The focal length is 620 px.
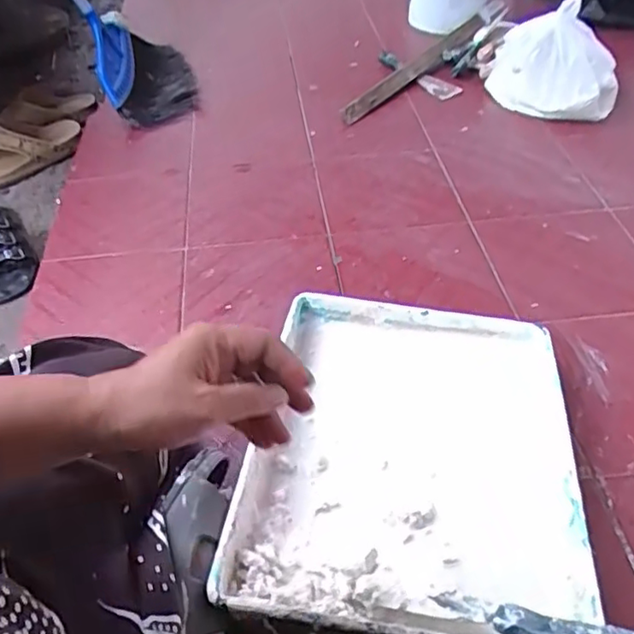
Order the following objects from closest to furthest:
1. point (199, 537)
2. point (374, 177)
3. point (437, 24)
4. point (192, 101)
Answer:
point (199, 537) < point (374, 177) < point (192, 101) < point (437, 24)

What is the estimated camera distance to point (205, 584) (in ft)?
1.505

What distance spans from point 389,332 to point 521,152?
488 mm

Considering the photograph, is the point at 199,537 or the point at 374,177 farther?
the point at 374,177

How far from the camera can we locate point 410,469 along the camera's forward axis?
582mm

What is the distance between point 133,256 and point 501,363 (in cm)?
49.1

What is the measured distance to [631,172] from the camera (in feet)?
3.106

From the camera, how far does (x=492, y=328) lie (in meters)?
0.688

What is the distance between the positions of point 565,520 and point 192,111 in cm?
89.6

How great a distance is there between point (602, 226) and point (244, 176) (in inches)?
20.59

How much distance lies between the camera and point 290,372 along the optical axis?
1.320ft

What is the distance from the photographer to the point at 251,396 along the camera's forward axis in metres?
0.379

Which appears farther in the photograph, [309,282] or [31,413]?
[309,282]

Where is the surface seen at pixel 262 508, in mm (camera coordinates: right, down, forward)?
(-47, 167, 538)

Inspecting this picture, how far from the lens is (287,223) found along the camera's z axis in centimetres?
86.1

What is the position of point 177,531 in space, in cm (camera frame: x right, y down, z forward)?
(-10.8, 16.6, 47.5)

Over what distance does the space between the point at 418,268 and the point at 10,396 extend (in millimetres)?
564

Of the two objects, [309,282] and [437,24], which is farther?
[437,24]

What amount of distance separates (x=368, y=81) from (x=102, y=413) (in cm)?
115.6

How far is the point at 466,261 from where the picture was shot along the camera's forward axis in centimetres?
80.6

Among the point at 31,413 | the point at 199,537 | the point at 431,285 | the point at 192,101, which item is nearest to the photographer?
the point at 31,413

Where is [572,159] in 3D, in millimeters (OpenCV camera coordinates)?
(401, -248, 978)

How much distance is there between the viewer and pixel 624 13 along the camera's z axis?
4.148 feet
